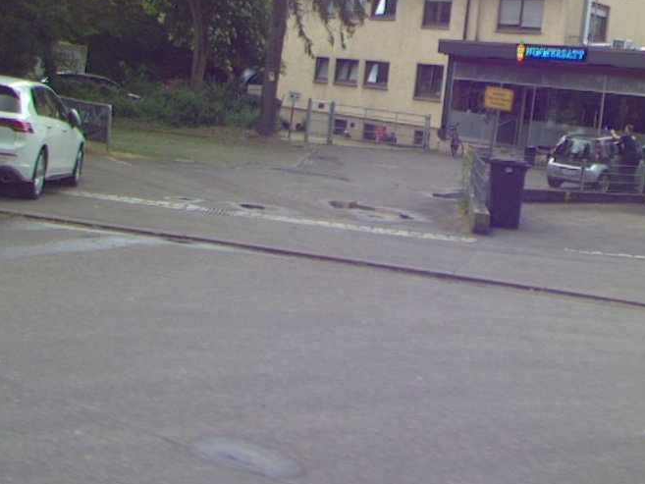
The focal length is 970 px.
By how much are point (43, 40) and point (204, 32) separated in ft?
16.7

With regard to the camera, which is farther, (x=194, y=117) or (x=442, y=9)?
(x=442, y=9)

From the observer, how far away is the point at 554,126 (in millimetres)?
32272

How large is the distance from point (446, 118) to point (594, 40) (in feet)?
20.0

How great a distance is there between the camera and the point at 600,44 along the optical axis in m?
32.0

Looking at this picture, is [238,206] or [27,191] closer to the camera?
[27,191]

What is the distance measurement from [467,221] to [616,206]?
285 inches

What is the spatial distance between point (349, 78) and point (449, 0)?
6197mm

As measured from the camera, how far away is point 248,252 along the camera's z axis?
35.5 ft

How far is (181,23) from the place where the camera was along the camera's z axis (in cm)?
3490

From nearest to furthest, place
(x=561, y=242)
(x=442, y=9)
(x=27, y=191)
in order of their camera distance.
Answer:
(x=27, y=191) < (x=561, y=242) < (x=442, y=9)

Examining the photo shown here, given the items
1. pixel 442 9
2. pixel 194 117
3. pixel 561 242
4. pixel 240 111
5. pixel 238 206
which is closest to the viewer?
pixel 561 242

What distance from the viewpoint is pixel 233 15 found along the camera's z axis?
108 ft

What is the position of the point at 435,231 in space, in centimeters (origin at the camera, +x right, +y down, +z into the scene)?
(168, -15, 1420)

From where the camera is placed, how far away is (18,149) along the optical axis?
11918 millimetres

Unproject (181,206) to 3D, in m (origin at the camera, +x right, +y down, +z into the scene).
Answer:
(-1.97, -0.51, 14.21)

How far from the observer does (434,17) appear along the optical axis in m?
38.6

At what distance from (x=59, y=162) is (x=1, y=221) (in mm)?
2442

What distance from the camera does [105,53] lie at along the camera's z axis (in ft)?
181

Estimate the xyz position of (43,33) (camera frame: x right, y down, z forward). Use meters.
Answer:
(-8.62, -6.33, 31.23)

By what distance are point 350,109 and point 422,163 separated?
12293 mm

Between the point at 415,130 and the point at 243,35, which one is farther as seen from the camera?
the point at 415,130

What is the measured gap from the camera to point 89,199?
13733 millimetres
